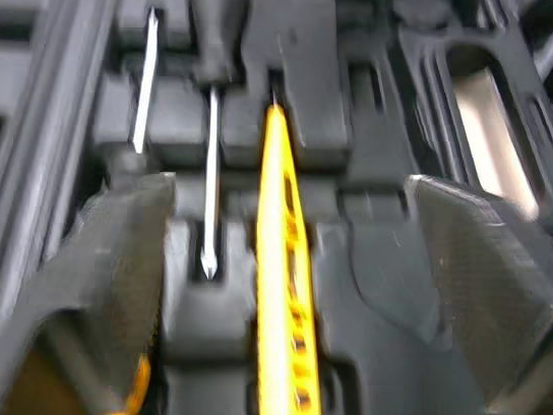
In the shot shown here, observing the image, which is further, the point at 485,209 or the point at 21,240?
the point at 21,240

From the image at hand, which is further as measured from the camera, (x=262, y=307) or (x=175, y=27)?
(x=175, y=27)

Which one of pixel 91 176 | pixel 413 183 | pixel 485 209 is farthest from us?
pixel 91 176

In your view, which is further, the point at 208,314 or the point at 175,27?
the point at 175,27

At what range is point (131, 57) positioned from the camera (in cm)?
17.3

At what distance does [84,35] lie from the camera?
0.168 metres

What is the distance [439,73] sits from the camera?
17.7cm

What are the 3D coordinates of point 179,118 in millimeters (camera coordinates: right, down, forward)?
(-37, -34, 151)

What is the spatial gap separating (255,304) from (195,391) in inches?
1.14

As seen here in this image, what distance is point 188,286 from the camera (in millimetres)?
122

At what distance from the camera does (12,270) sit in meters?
0.127

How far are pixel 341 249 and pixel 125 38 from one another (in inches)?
5.05

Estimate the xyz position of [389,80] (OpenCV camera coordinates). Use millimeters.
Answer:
(52, -58, 182)

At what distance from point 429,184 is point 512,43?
0.147 meters

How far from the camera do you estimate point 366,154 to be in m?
0.160

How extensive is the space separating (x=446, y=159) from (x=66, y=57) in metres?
0.162

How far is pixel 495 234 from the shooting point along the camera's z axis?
0.069 meters

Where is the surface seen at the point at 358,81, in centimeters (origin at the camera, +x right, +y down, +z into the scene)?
(3.7, -5.7, 17.9)

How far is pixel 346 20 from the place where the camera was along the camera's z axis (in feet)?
0.659

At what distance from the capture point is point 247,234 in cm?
13.1

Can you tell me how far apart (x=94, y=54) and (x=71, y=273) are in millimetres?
136

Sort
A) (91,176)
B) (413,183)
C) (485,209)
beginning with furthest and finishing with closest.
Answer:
(91,176)
(413,183)
(485,209)

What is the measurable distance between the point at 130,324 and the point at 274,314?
51mm
